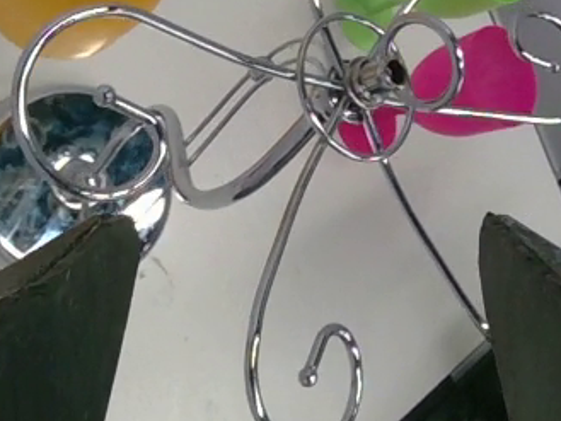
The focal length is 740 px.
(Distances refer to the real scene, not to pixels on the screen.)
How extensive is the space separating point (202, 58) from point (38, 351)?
1.719ft

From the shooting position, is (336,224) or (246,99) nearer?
(246,99)

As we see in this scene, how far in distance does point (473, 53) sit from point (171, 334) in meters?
0.31

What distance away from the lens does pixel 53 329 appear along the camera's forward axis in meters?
0.11

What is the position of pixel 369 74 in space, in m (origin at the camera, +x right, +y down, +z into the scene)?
(0.032, -0.049, 0.259)

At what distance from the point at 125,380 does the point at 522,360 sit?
1.520ft

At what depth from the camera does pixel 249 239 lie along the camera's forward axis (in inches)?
24.19

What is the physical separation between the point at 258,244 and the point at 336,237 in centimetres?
8.2

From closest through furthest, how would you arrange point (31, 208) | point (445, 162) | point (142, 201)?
point (31, 208) → point (142, 201) → point (445, 162)

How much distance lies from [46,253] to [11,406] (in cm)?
3.2

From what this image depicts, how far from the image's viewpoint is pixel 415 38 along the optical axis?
0.74 m

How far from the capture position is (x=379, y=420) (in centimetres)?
67.1

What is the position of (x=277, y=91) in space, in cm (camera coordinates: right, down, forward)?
(-0.3, -10.5, 64.5)

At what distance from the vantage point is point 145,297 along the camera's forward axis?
561mm

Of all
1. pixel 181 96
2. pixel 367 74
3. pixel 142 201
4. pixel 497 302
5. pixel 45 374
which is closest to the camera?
pixel 45 374

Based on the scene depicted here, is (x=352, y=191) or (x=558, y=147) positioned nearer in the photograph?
(x=352, y=191)

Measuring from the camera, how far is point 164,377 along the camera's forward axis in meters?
0.56

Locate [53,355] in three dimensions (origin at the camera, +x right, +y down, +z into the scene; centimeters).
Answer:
(-3.2, 2.0, 10.8)

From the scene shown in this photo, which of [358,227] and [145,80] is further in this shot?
[358,227]

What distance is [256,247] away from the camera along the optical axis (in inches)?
24.33

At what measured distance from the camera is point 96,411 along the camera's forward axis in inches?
5.13

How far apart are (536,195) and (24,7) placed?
662 millimetres

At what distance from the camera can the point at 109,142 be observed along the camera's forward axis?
0.53 metres
